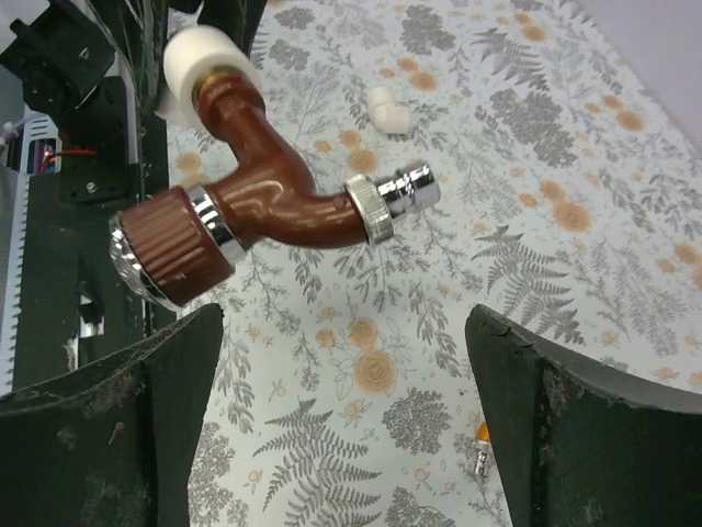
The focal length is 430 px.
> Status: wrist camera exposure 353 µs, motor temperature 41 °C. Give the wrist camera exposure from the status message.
353 µs
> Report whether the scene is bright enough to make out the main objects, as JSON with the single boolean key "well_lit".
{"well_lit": true}
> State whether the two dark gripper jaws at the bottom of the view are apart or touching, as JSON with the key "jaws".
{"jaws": "apart"}
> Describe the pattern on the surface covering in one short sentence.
It has a botanical print of grey ferns and leafy sprigs with orange-tan flowers on a pale background.
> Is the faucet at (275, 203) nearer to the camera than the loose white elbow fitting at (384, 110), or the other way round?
The faucet is closer.
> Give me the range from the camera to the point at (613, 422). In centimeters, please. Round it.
It's roughly 7 cm from the lens.
